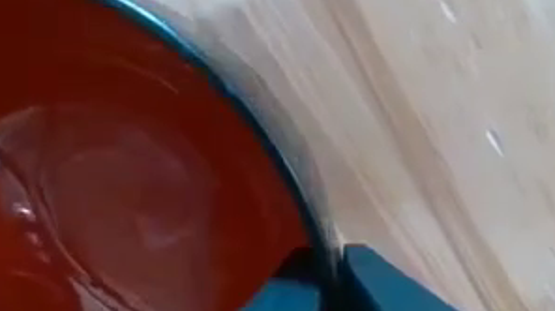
camera range to the spot at pixel [90, 208] ... 145mm
range the spot at pixel [90, 208] to the spot at pixel [415, 165] ... 81mm
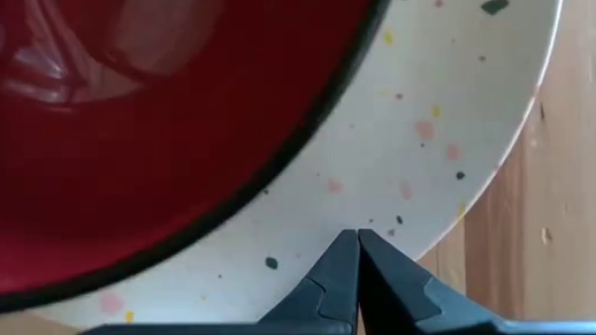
camera range to the spot at pixel [113, 29] ... 114mm
range the spot at pixel [151, 36] to the bowl located at [123, 89] ... 18mm
